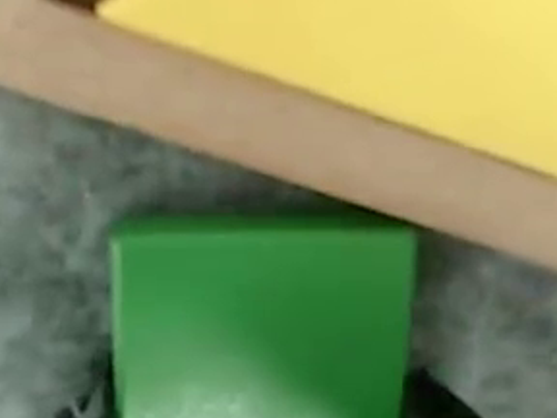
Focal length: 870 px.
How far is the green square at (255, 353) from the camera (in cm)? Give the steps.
Physical size ≈ 3.5 cm
Edges: (115, 355), (407, 351)
Size in pixels = √((407 - 115)² + (355 - 351)²) = 292 px
Distance = focal length × physical size / size in pixels = 870 × 3.5 / 292 = 10.4 cm
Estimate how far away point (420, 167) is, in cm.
9.5
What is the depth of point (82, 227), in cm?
10.7
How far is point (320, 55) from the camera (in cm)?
8.8
